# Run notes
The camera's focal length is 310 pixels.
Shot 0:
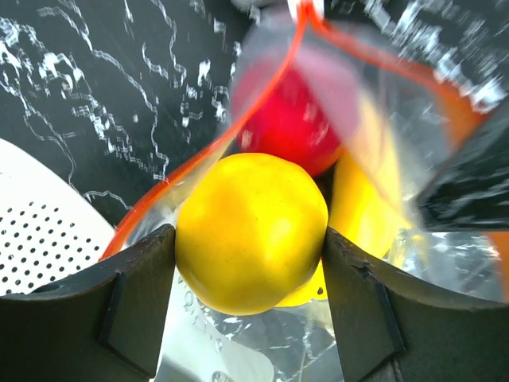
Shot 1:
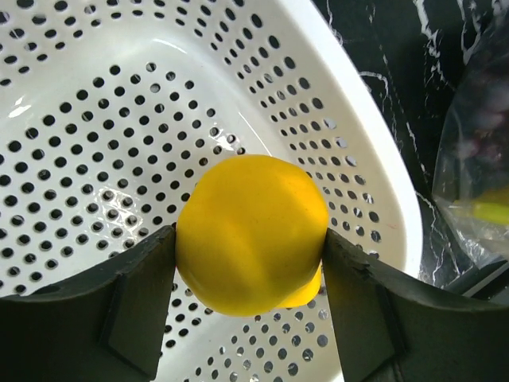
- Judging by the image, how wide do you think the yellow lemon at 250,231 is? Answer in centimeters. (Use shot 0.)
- I'd put it at 6.6 cm.
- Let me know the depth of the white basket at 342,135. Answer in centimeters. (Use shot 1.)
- It's about 15.0 cm away.
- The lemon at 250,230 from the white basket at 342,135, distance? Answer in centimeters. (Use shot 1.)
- I get 6.6 cm.
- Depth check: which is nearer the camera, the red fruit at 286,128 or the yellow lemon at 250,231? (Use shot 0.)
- It looks like the yellow lemon is nearer.
